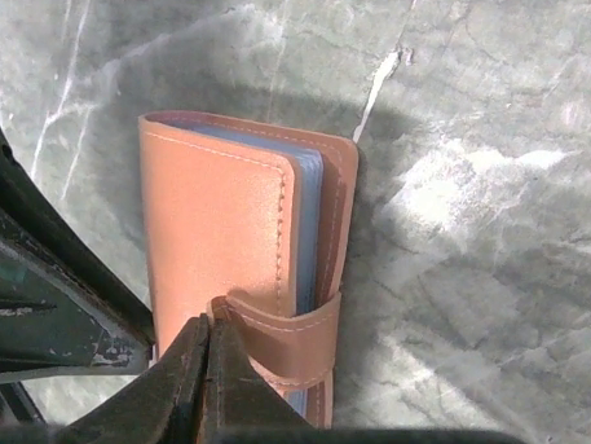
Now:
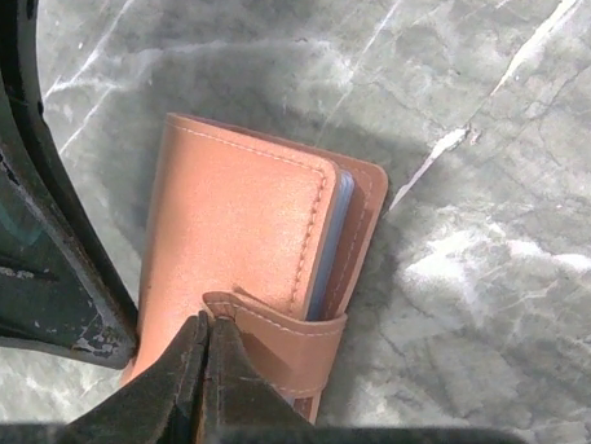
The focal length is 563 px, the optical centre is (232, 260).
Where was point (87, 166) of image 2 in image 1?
[92, 187]
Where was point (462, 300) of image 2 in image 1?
[441, 229]
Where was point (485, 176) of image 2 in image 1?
[429, 95]
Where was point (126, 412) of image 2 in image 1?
on the gripper
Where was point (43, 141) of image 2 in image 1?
[15, 181]
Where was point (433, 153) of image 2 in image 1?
[375, 85]
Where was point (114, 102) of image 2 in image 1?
[96, 121]
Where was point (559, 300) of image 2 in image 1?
[534, 204]
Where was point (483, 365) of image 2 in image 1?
[478, 291]
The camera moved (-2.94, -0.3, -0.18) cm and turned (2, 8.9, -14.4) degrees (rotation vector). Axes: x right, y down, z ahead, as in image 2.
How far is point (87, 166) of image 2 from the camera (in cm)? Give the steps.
In image 1: (92, 187)
Lens distortion: small
Without the rotation = (92, 187) rotated by (-2, -8.9, 14.4) degrees = (18, 158)
Parallax in x = 18 - 87 = -69 px
Pixels from centre = 18 - 232 = -214 px
Depth = (focal length * move right - pixels from centre * move ahead) / parallax = (563 * (-2.94) - (-214) * (-0.18)) / (-69) = (-1655.22 - 38.52) / (-69) = -1693.74 / (-69) = 24.5 cm
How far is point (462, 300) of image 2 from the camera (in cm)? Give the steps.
In image 1: (441, 229)
Lens distortion: small
Without the rotation = (441, 229) rotated by (-2, -8.9, 14.4) degrees = (346, 289)
Parallax in x = 346 - 462 = -116 px
Pixels from centre = 346 - 232 = 114 px
Depth = (focal length * move right - pixels from centre * move ahead) / parallax = (563 * (-2.94) - 114 * (-0.18)) / (-116) = (-1655.22 - (-20.52)) / (-116) = -1634.7 / (-116) = 14.1 cm
